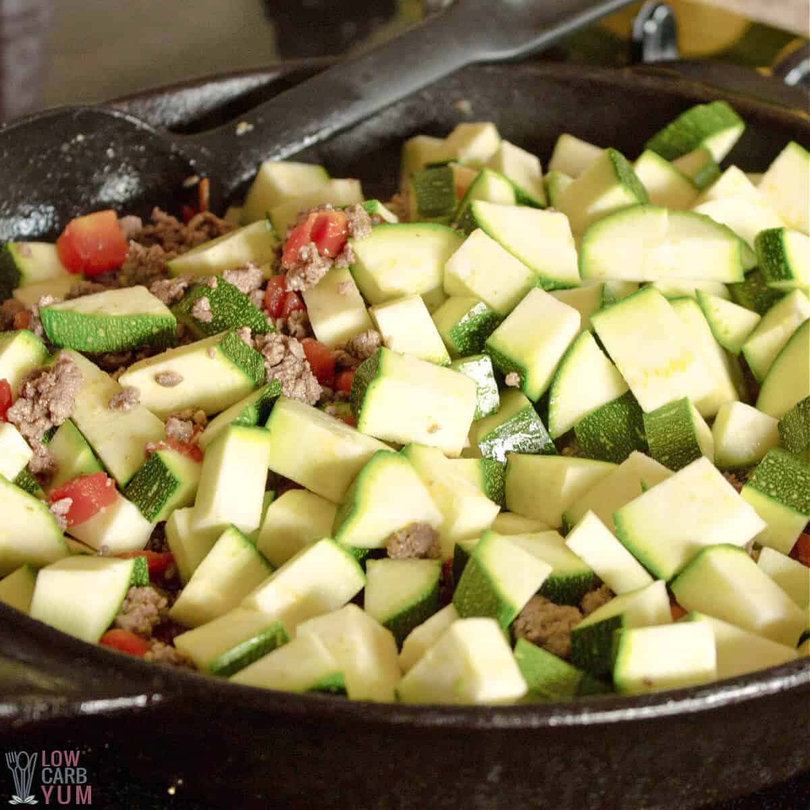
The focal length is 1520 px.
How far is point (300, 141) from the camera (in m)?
0.397
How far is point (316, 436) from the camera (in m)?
0.303
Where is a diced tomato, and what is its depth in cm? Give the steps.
Location: (92, 244)
Edge pixels: (59, 258), (121, 231)
Size in the image = sqrt((121 - 59)^2 + (258 - 231)^2) = 68 px
Physical size ≈ 1.7 cm
Depth = focal length * physical size / size in the image = 1520 * 1.7 / 68 = 38.0 cm
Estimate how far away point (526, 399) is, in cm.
32.4
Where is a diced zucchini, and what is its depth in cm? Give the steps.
Location: (663, 247)
Edge pixels: (582, 244), (752, 252)
Size in the image = sqrt((752 - 582)^2 + (252 - 244)^2) = 170 px
Physical size ≈ 3.9 cm
Depth = focal length * physical size / size in the image = 1520 * 3.9 / 170 = 34.9 cm
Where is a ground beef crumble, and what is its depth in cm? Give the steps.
Location: (288, 366)
Edge pixels: (264, 335), (315, 402)
Size in the image = sqrt((315 - 264)^2 + (402 - 335)^2) = 84 px
Physical size ≈ 1.8 cm
Depth = focal length * physical size / size in the image = 1520 * 1.8 / 84 = 32.6 cm
